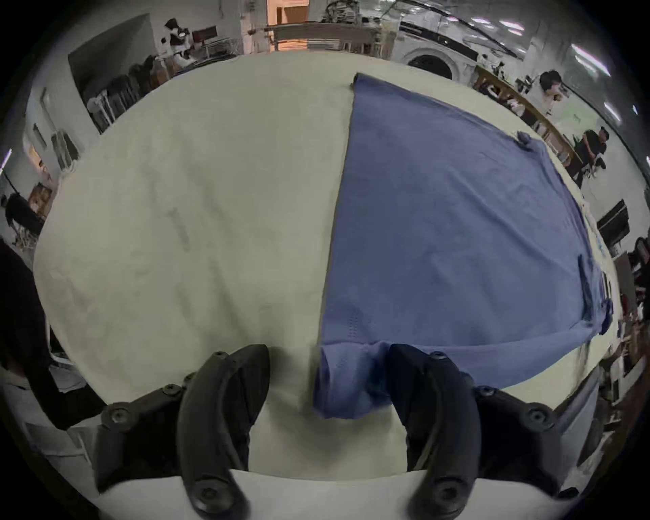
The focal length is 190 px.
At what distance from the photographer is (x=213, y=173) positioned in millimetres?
155

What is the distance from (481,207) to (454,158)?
0.07 m

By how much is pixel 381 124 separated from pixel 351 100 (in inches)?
3.00

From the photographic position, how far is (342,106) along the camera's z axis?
0.20 metres

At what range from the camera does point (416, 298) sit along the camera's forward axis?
145 mm

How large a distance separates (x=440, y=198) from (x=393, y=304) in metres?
0.12

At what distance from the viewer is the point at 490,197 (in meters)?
0.17

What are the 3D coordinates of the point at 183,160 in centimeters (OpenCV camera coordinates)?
(-15.7, -11.1, 15.7)

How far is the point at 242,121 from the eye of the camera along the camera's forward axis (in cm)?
18.2

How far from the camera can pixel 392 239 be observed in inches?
6.10

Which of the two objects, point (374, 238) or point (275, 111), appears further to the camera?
point (275, 111)

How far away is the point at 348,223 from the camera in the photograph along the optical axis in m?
0.16

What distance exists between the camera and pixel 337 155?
16.9 centimetres

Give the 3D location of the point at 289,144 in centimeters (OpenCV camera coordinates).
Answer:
(-3.6, -11.7, 17.0)

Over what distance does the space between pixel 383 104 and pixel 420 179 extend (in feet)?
0.54

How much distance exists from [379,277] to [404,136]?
17.3 centimetres

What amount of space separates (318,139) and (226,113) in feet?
0.49

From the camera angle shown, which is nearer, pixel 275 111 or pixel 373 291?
pixel 373 291

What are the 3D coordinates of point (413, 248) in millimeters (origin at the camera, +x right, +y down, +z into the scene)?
(75, -10, 153)

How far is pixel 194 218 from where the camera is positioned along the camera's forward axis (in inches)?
5.63
